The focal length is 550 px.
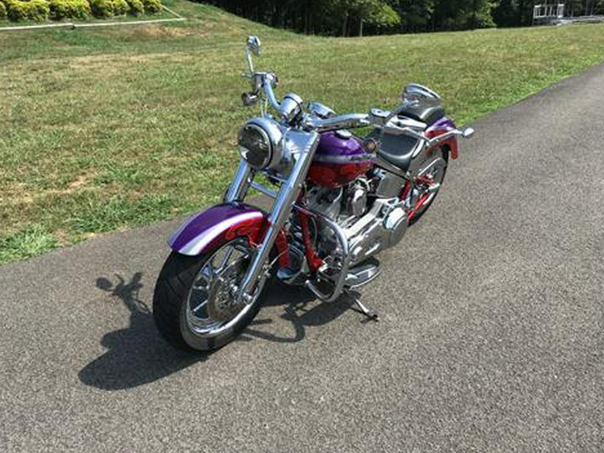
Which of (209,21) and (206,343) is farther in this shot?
(209,21)

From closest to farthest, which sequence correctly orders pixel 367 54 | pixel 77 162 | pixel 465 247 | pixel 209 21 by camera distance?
pixel 465 247, pixel 77 162, pixel 367 54, pixel 209 21

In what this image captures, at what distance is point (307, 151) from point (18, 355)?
2.05m

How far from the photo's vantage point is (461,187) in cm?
575

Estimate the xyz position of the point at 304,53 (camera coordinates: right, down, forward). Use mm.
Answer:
(70, -5070, 16147)

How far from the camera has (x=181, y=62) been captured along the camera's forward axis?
14.1m

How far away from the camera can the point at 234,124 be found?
8219mm

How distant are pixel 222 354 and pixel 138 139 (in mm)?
4900

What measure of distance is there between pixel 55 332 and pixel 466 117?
7056mm

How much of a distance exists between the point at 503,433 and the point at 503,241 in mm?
2216

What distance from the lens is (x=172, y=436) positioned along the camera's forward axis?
8.71 ft

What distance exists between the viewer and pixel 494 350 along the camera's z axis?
10.7 ft

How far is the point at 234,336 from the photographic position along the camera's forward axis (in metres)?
3.33

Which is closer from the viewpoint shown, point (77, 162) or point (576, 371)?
point (576, 371)

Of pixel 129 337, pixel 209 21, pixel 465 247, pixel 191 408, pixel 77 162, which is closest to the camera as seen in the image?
pixel 191 408

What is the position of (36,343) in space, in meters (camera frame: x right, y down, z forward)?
(-1.59, 0.70, 3.31)

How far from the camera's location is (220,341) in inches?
127

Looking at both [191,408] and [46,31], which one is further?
[46,31]

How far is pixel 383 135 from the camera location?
4.35 meters

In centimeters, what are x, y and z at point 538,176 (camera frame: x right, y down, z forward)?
(259, -55, 603)

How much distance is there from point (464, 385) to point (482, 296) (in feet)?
3.19

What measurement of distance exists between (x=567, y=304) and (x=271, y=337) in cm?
198

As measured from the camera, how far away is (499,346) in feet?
10.8
